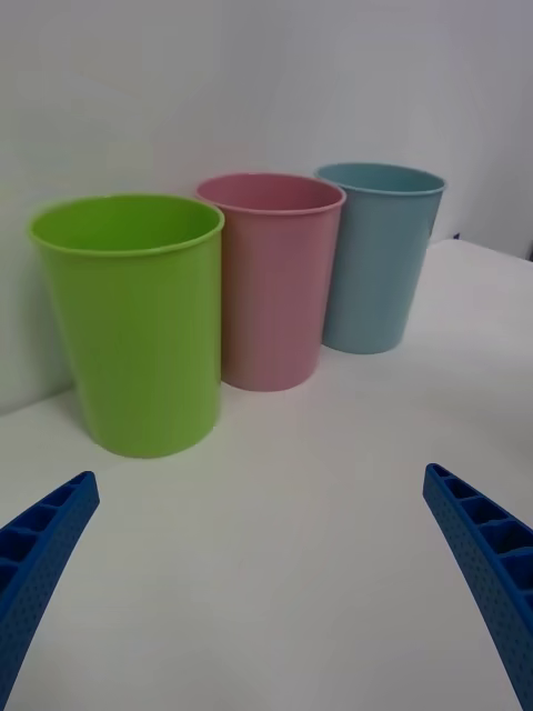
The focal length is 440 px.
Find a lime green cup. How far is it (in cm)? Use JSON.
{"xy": [138, 304], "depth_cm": 34.3}
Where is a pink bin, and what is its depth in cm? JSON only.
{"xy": [278, 250], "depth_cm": 42.9}
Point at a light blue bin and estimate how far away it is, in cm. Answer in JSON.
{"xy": [385, 226], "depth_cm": 50.3}
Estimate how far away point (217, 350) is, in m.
0.442
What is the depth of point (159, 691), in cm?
28.3
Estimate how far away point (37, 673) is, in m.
0.291
